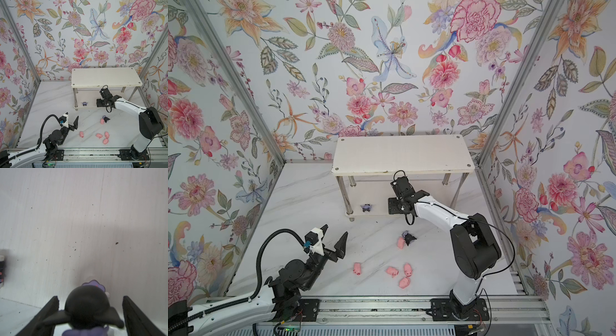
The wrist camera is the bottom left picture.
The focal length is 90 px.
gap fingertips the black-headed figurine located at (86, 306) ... 2.9 cm
